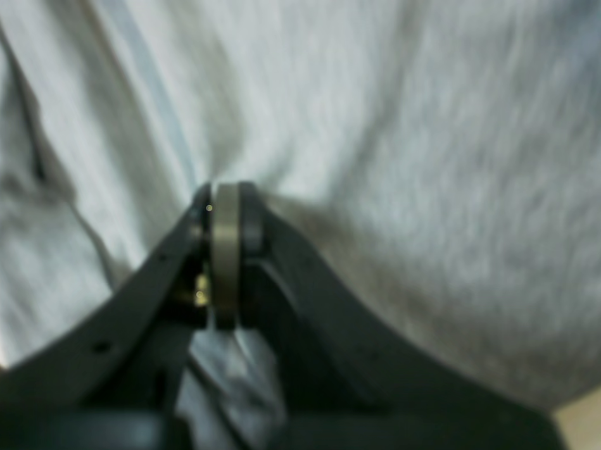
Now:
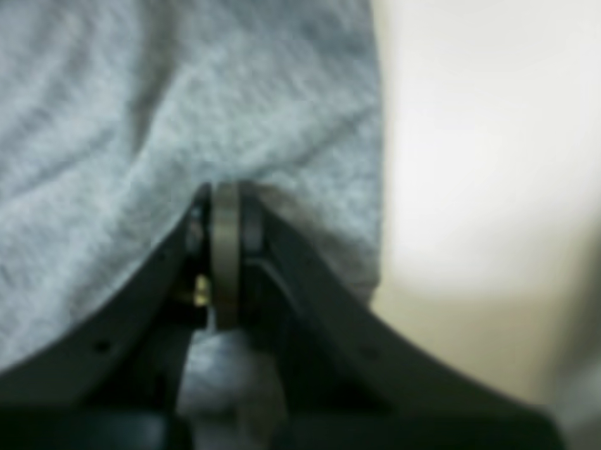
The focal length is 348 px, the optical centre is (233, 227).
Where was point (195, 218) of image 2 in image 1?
on the gripper
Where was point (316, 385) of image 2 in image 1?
on the gripper
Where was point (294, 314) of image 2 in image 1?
on the gripper
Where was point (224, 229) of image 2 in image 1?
moved
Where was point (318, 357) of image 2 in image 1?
on the gripper
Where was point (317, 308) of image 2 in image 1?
on the gripper
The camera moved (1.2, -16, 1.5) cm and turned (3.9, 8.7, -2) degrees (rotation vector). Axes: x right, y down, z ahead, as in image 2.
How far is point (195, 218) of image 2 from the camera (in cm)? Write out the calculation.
Same point in image 1: it moves with the camera, so can't triangulate
Depth ≈ 9.6 cm
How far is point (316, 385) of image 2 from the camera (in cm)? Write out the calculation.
Same point in image 1: it moves with the camera, so can't triangulate
Depth ≈ 6.7 cm
